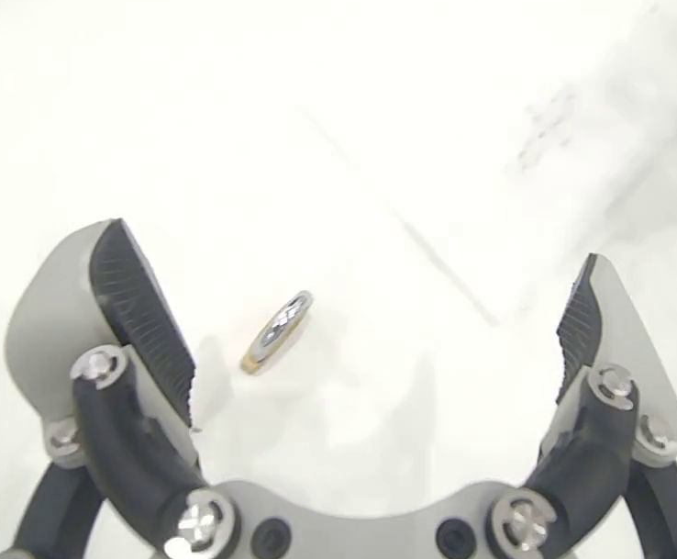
measured distance the surface at (375,341) to the surface at (213,195) - 12.6 cm
the surface at (364,206) depth from viewpoint - 27.6 cm
the surface at (485,469) depth (from camera) - 25.2 cm
distance between the surface at (485,469) and the surface at (338,73) - 27.2 cm
the surface at (364,206)–the surface at (378,254) distance - 3.2 cm
distance camera to the surface at (378,254) - 26.9 cm
nearer item, the surface at (338,73) vs the surface at (213,195) - The surface at (213,195)
